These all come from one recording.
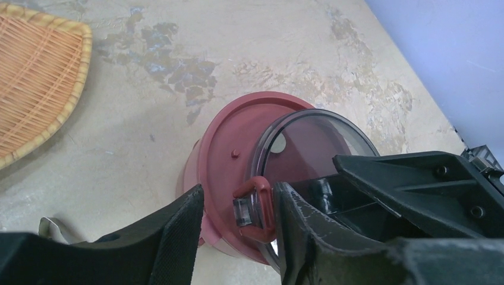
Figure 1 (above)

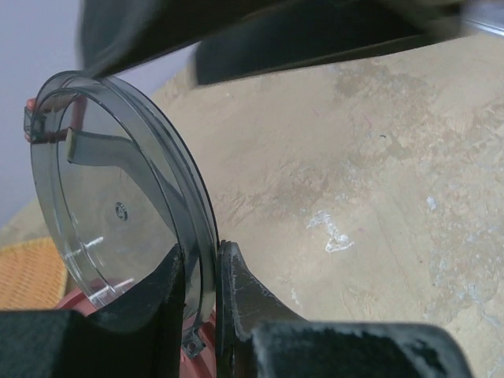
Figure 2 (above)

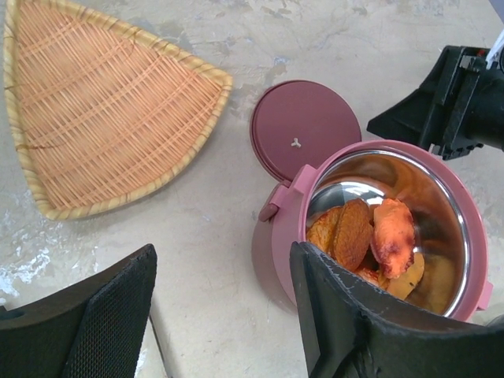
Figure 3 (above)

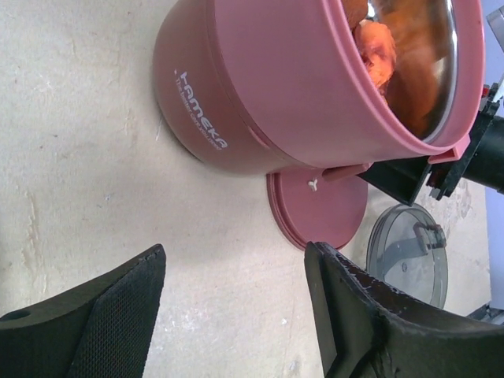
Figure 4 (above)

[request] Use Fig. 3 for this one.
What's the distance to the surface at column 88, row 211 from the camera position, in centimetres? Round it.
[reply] 31
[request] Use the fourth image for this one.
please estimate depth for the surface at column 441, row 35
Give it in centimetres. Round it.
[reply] 21
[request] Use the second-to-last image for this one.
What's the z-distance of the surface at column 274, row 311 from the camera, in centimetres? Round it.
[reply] 36
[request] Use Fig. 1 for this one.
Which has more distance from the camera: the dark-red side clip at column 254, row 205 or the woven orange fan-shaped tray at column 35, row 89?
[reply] woven orange fan-shaped tray
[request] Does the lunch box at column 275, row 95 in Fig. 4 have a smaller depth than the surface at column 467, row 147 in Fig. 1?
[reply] yep
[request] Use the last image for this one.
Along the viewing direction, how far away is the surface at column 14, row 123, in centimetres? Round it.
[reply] 19
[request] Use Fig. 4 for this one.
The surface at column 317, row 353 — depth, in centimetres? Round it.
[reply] 33
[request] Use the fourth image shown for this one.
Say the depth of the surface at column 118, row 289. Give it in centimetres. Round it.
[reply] 9
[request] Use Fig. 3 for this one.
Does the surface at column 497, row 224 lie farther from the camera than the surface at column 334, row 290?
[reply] yep
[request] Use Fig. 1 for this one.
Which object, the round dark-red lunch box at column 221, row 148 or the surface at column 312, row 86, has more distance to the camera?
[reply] surface at column 312, row 86
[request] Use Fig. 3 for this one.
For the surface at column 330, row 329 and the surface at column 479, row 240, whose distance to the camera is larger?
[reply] surface at column 479, row 240
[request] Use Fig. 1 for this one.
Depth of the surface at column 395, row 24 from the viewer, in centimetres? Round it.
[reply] 69
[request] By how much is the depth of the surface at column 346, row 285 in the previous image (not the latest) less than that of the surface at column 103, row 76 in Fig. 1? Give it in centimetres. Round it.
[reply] 24
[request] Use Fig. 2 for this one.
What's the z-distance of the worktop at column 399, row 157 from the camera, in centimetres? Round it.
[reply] 44
